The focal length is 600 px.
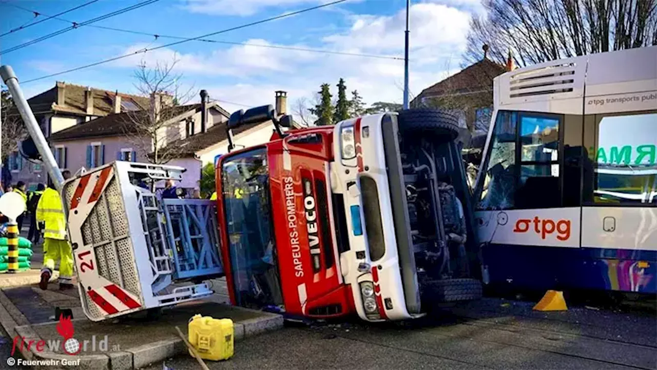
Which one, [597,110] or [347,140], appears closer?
[347,140]

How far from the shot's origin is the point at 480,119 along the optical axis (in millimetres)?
18406

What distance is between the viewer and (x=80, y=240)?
17.8 feet

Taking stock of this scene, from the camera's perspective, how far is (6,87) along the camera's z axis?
22.8 ft

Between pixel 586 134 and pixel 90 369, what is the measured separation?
5106 millimetres

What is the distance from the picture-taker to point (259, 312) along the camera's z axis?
5.58 metres

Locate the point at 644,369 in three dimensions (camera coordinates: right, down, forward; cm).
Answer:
(233, 136, 441)

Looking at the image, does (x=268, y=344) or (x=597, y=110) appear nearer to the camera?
(x=268, y=344)

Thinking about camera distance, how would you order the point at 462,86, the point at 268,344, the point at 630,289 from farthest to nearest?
the point at 462,86
the point at 630,289
the point at 268,344

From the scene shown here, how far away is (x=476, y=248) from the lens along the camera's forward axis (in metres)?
6.62

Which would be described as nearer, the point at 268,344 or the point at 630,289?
the point at 268,344

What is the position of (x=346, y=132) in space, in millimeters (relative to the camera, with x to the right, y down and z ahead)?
(157, -450, 5172)

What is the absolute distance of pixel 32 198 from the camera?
49.4ft

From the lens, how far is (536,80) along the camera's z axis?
260 inches

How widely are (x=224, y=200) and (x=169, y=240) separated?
28.9 inches

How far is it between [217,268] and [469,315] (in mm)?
2625

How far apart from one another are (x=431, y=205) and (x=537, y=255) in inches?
60.7

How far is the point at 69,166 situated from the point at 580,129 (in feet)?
130

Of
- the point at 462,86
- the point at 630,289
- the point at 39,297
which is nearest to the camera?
the point at 630,289

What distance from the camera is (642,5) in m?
14.8

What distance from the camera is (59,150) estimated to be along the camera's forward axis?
40.5 m

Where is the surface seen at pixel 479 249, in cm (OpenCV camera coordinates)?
(168, 72, 666)

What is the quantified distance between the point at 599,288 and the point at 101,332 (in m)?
4.78
